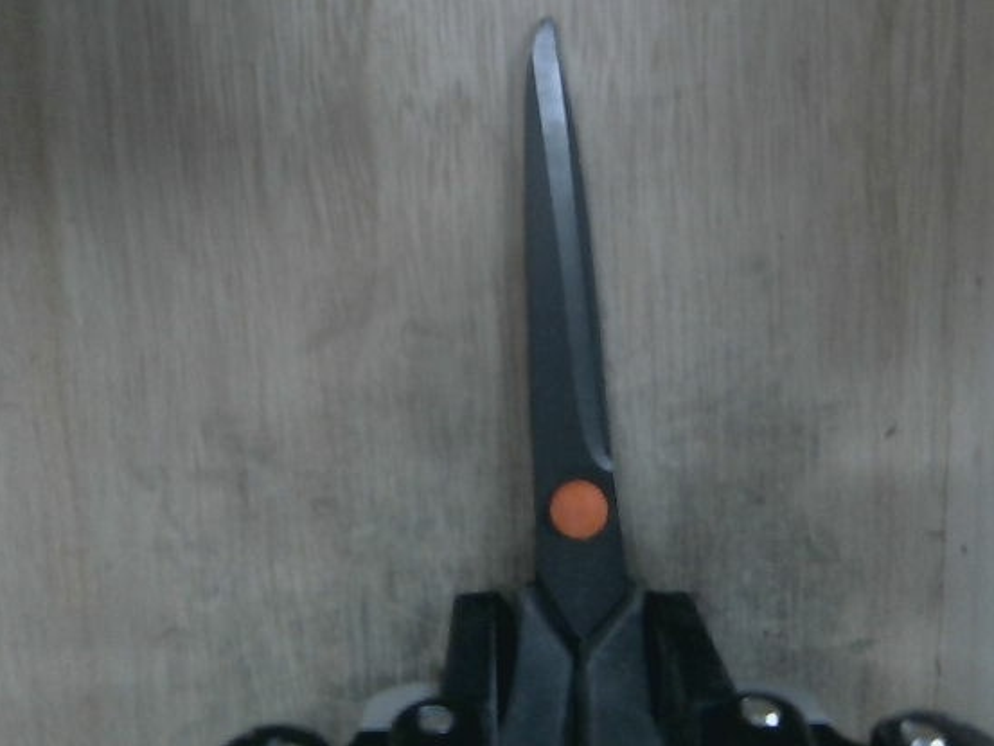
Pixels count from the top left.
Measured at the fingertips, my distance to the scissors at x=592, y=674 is 0.8 in.
